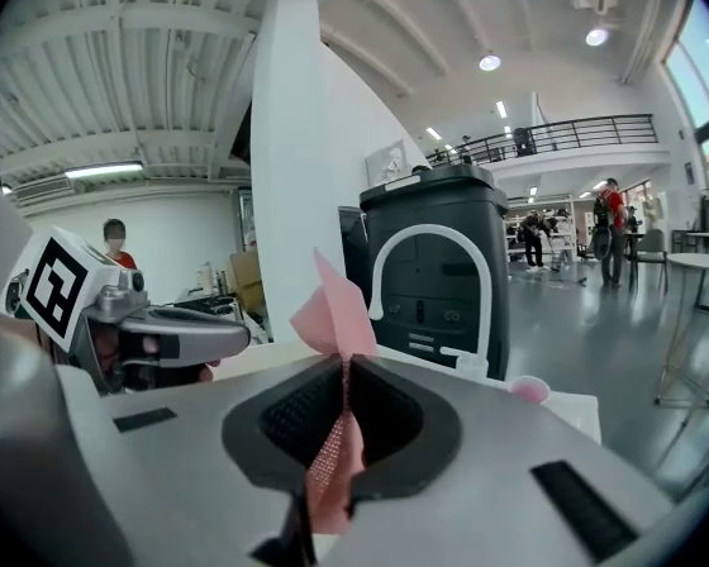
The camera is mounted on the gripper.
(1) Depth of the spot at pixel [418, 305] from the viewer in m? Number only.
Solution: 0.69
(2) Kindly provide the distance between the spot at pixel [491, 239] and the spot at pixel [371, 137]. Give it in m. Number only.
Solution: 2.34
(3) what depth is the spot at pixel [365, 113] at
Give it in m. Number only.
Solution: 1.96
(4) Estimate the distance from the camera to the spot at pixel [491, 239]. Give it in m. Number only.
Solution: 0.52
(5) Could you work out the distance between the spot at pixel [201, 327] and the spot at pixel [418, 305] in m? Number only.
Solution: 0.66
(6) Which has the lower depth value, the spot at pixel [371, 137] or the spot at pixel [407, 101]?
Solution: spot at pixel [371, 137]
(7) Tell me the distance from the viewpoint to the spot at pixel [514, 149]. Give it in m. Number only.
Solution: 3.41
